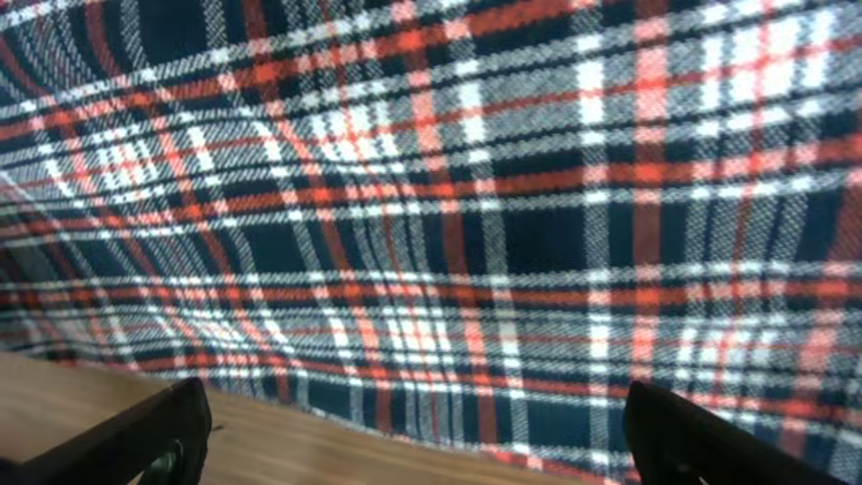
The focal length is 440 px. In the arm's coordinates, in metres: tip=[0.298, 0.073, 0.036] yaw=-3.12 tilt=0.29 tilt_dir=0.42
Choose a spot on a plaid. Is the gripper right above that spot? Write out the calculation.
Plaid: at (423, 216)
Going straight down, the gripper lands at: (466, 284)
Error right in the picture ≈ -0.014 m
Error up in the picture ≈ 0.021 m
Picture right, in the arm's axes = (cos(yaw), sin(yaw)) = (cos(-3.12), sin(-3.12)) = (-1.000, -0.022)
Picture up, in the arm's axes = (-sin(yaw), cos(yaw)) = (0.022, -1.000)
Move = error right × picture right + error up × picture up = -0.014 × (-1.000, -0.022) + 0.021 × (0.022, -1.000) = (0.014, -0.021) m
Target = tip + move = (0.298, 0.073) + (0.014, -0.021) = (0.312, 0.052) m
Length of the move = √(0.014² + (-0.021)²) = 0.025 m
Lined up (within 0.02 m)? 0.025 ≥ 0.02, so no
